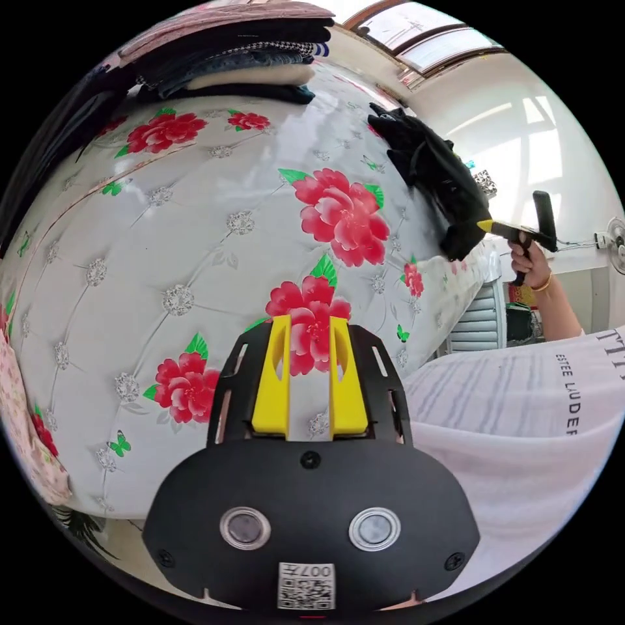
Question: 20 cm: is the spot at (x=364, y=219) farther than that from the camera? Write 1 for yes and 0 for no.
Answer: 1

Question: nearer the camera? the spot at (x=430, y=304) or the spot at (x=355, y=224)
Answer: It's the spot at (x=355, y=224).

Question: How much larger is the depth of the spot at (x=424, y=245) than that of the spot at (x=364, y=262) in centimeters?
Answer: by 12.9 cm

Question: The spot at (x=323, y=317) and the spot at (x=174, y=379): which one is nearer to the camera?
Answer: The spot at (x=174, y=379) is the nearer one.

